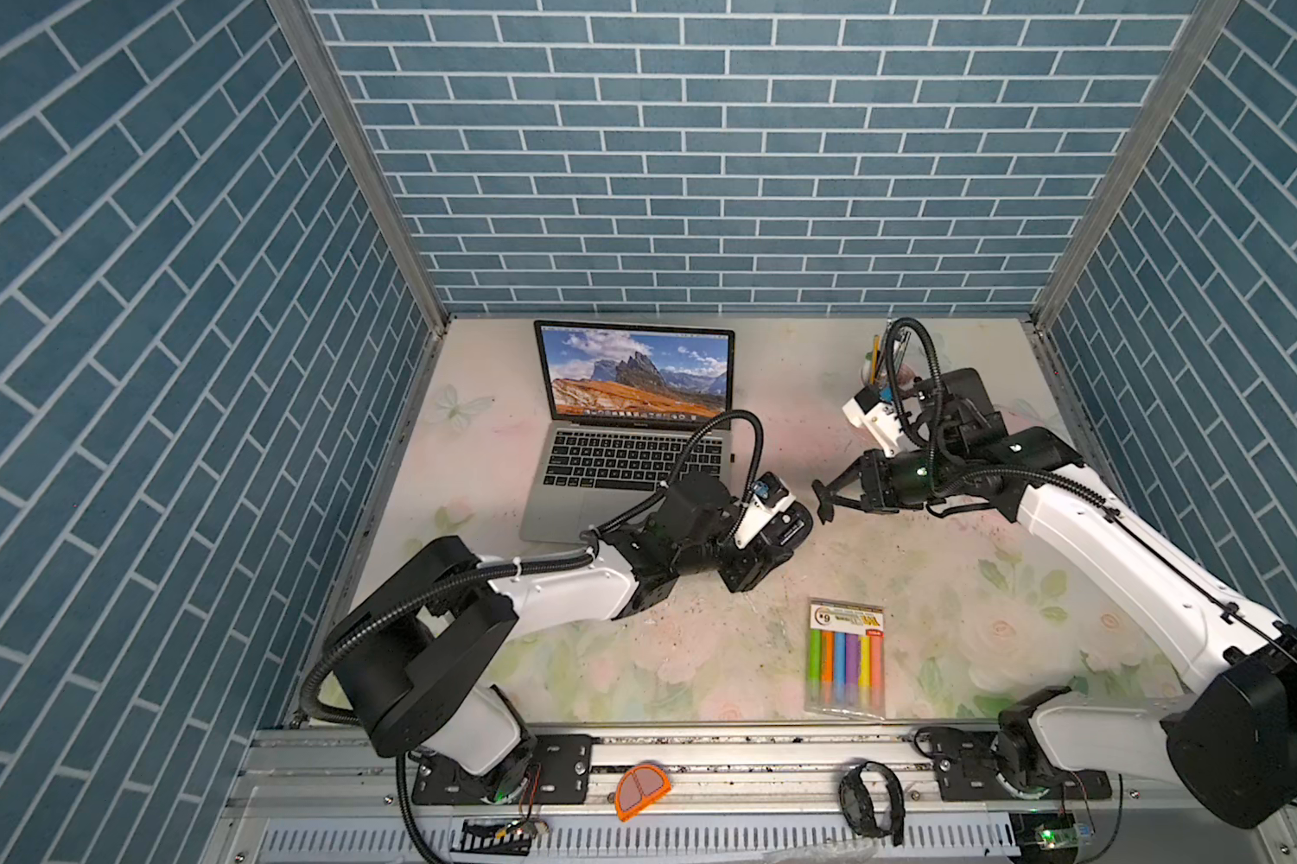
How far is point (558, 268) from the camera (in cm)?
118.6
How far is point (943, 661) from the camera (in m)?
0.840
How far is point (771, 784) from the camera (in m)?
0.747
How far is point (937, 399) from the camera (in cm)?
64.5
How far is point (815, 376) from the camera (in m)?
1.156
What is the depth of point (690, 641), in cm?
85.4
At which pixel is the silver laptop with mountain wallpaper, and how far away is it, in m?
(620, 408), 1.036 m
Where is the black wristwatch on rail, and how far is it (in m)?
(858, 805), 0.693 m
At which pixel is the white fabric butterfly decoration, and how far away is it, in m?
(445, 395), 1.115 m
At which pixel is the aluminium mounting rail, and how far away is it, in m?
(847, 802), 0.725 m
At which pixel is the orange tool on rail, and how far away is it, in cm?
(640, 788), 71.3 cm
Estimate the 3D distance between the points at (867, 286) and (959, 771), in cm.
79.4
